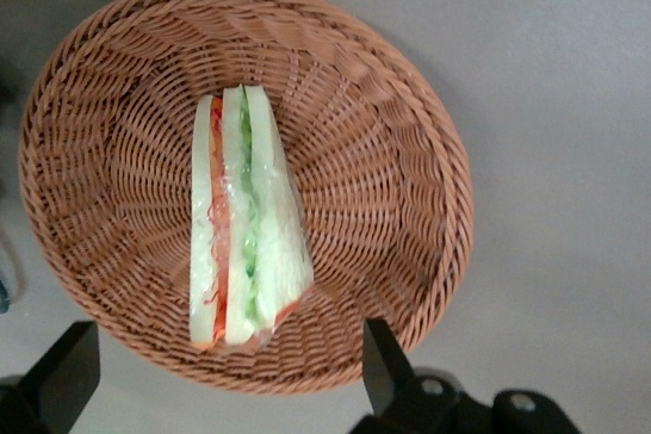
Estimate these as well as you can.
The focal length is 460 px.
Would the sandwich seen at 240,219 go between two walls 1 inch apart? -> No.
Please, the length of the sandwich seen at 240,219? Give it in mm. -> Roughly 152 millimeters.
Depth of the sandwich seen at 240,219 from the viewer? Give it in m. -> Roughly 0.252 meters.
